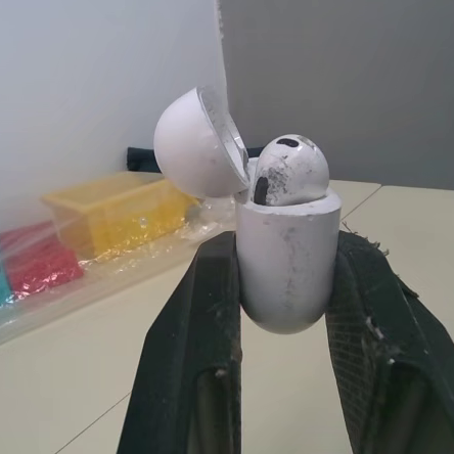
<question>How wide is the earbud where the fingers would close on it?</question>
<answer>0.014 m</answer>
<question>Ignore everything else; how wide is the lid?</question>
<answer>0.016 m</answer>
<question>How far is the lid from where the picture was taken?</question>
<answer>0.071 m</answer>
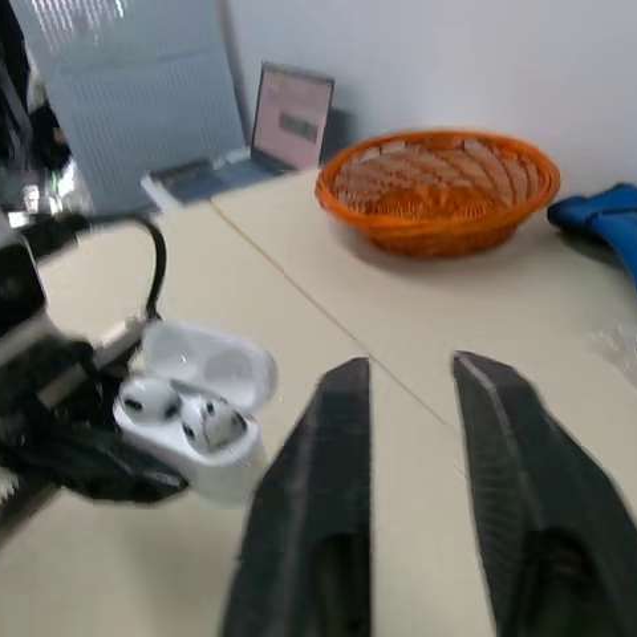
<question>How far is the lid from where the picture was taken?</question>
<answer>0.192 m</answer>
